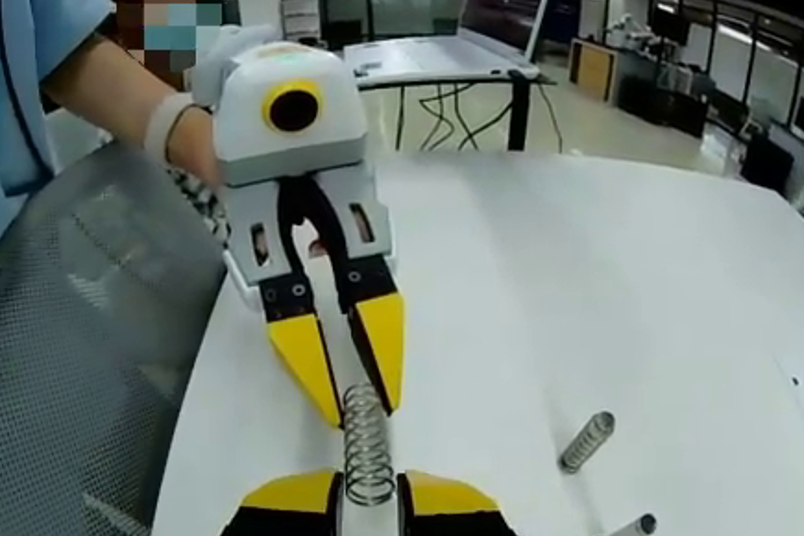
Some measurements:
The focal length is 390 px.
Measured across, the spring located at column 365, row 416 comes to 0.016 m.
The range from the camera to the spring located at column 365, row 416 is 0.143 m.
